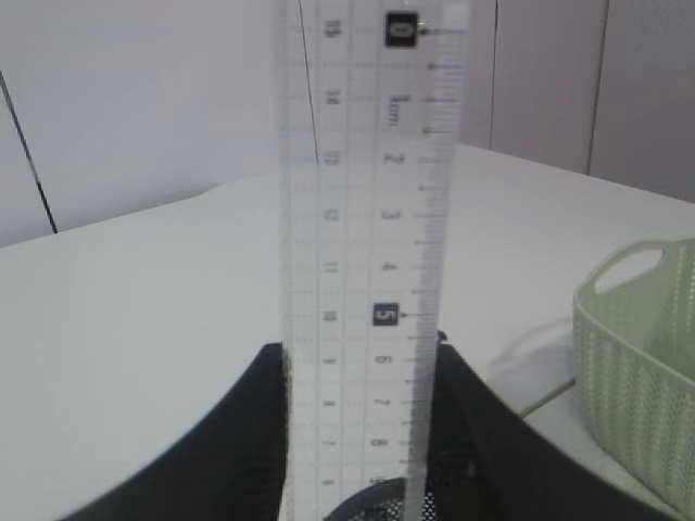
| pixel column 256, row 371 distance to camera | 4.1 inches |
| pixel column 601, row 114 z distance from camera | 46.7 inches |
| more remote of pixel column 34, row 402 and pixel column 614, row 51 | pixel column 614, row 51 |
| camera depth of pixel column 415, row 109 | 3.7 inches |
